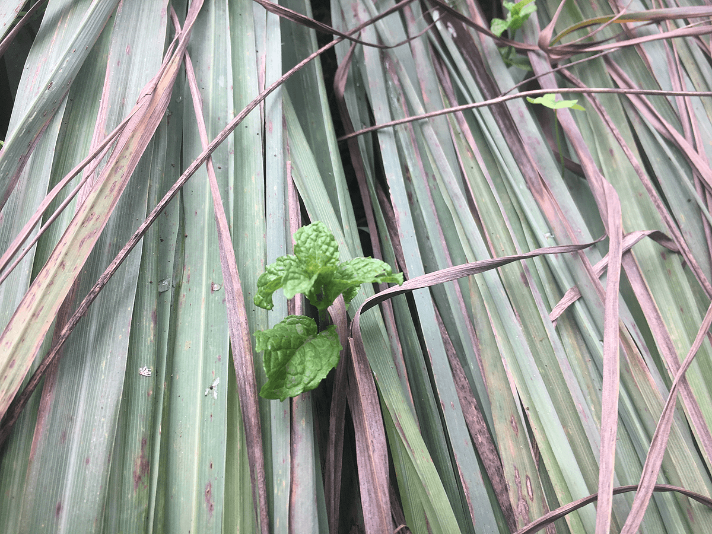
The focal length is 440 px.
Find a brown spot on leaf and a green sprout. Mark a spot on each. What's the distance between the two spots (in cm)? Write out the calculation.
Brown spot on leaf: at (140, 466), depth ≈ 19.0 cm
Green sprout: at (321, 289), depth ≈ 21.1 cm
Difference in the image plane ≈ 10.7 cm
Depth difference = 21.1 - 19.0 = 2.1 cm
Total distance = sqrt(difference in the image plane^2 + depth difference^2) = sqrt(10.7^2 + 2.1^2) = 10.9 cm
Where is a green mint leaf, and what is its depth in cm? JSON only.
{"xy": [312, 264], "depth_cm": 19.6}
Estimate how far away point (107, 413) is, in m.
0.190
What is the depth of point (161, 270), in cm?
22.4
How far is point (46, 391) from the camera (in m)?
0.191
